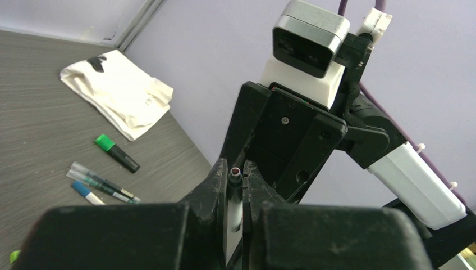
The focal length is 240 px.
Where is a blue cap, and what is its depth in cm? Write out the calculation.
Pixel: (79, 188)
Endpoints: (74, 182), (87, 194)
Size in pixels = sqrt((87 - 74)**2 + (194 - 182)**2) = 18 px
Real size ~ 3.1 cm
Depth = focal length * real size / size in pixels = 240 * 3.1 / 18 = 41.3 cm
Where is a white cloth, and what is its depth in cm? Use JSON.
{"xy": [128, 95], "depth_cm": 63.4}
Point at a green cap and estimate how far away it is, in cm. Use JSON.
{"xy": [104, 142], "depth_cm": 50.4}
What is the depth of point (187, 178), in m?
0.658
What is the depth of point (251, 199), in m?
0.083
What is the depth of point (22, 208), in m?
0.344
